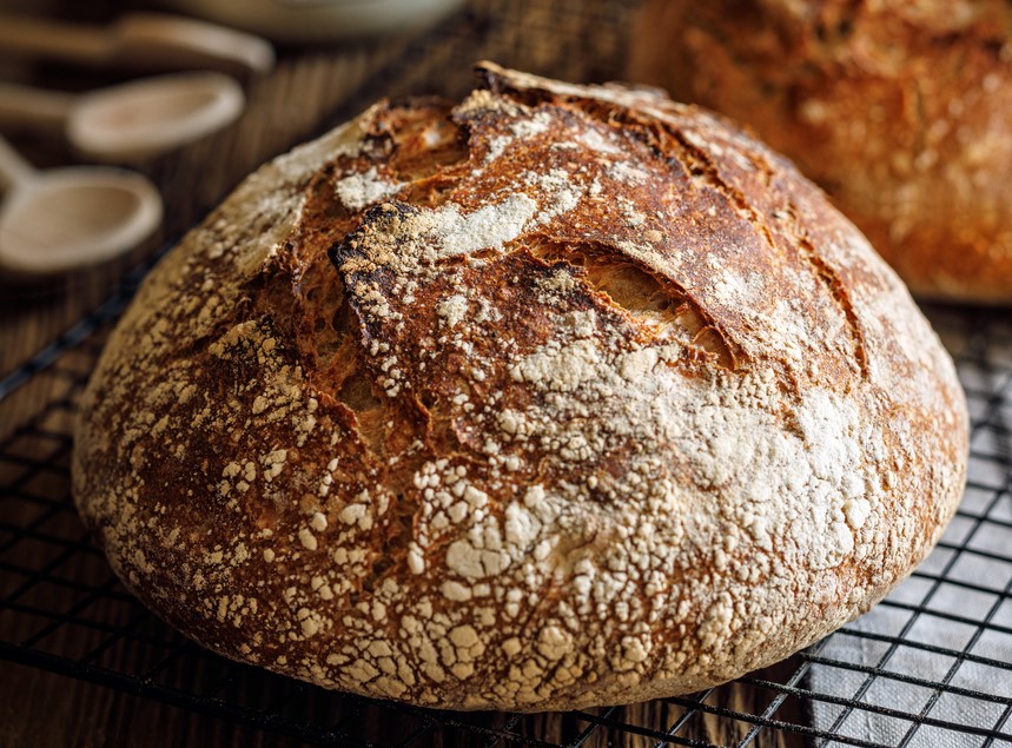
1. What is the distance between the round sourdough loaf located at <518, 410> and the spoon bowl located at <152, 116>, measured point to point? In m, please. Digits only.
0.294
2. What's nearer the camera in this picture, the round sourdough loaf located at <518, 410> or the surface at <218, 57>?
round sourdough loaf located at <518, 410>
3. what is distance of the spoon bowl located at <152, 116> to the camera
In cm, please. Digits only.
60.3
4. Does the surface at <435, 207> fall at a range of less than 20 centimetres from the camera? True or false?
false
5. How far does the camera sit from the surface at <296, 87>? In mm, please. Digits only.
638
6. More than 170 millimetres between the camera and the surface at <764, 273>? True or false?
true
